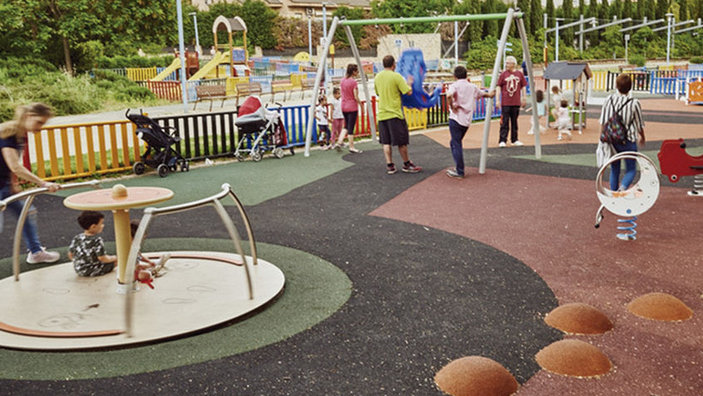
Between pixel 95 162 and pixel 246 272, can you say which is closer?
pixel 246 272

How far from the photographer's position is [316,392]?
418 cm

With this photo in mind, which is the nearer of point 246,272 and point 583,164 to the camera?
point 246,272

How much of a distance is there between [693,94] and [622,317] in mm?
22312

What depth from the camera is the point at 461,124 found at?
10.7m

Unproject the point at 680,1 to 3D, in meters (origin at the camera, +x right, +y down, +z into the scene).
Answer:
(35.21, -21.06, 67.53)

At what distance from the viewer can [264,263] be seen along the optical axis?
265 inches

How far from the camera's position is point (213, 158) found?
13.9 m

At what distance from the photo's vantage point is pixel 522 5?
55716 millimetres

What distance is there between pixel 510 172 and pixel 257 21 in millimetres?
47972

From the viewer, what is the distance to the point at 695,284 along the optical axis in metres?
5.82

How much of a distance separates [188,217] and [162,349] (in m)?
4.31

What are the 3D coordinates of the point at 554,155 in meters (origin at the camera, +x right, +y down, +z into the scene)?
(4.14, -0.86, 13.10)

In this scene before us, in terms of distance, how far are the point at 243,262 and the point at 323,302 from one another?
0.79 metres

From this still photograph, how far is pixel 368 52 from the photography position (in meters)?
62.1

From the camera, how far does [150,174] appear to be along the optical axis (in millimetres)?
12363

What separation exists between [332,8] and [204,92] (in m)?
41.4

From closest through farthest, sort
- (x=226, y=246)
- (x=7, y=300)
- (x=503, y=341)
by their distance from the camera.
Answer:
1. (x=503, y=341)
2. (x=7, y=300)
3. (x=226, y=246)

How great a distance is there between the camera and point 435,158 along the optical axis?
13247mm

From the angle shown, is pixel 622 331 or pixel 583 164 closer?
pixel 622 331

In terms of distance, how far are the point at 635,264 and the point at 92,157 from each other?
9449 mm

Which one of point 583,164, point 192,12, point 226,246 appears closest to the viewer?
point 226,246

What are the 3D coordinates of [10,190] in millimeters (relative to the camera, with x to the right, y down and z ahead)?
(-3371, -81, 6758)
